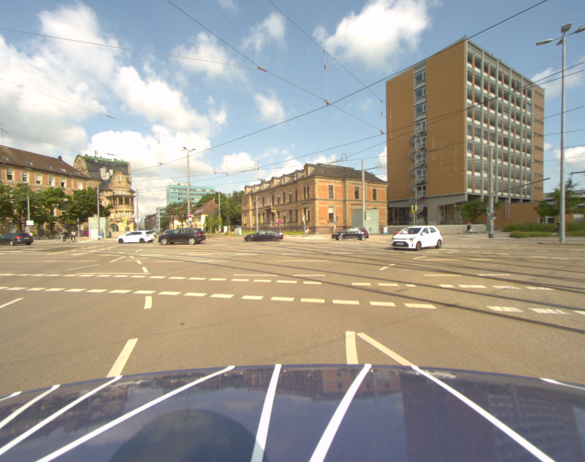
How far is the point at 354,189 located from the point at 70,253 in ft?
147

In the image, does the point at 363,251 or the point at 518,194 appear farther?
the point at 518,194

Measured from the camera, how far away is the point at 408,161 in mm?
63718

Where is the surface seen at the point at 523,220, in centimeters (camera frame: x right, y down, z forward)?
(4171, -185, 5056)

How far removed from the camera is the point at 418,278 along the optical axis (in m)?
8.64

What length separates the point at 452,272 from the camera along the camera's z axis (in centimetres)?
955

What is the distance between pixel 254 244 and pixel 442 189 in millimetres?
48973

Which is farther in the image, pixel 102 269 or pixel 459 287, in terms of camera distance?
pixel 102 269

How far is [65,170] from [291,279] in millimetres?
78304

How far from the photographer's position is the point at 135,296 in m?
6.38

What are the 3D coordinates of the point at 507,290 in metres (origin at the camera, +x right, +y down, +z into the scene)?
(5.40, 1.51, 6.99)

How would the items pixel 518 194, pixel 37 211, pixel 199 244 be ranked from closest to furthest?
pixel 199 244
pixel 37 211
pixel 518 194

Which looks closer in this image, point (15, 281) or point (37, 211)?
point (15, 281)

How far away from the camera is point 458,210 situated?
59157 mm

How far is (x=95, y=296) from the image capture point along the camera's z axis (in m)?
6.55

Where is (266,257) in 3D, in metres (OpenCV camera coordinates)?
(-1.46, 1.47, 14.62)

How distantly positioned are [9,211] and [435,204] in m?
83.3

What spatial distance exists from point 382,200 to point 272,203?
2518 centimetres

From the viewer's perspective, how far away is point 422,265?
11.3m

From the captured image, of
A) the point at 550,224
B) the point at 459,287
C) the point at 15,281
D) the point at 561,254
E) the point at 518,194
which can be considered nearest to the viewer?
the point at 459,287

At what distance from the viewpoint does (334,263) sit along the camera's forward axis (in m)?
11.9

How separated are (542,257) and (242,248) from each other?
1728 cm

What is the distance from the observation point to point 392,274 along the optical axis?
933 cm
